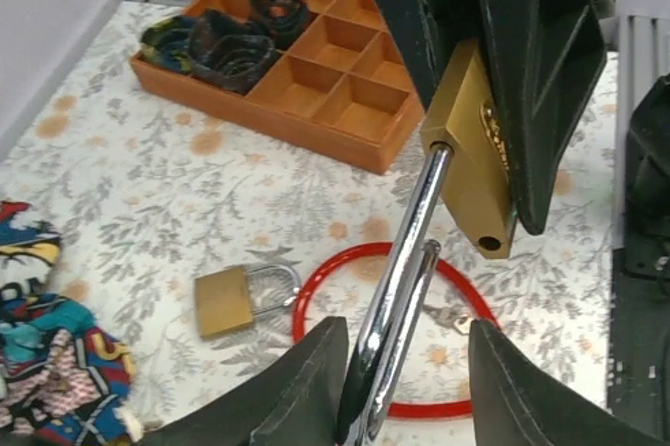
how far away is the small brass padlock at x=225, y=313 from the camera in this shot 54.8 centimeters.
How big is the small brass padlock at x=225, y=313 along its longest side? 9.9 centimeters.
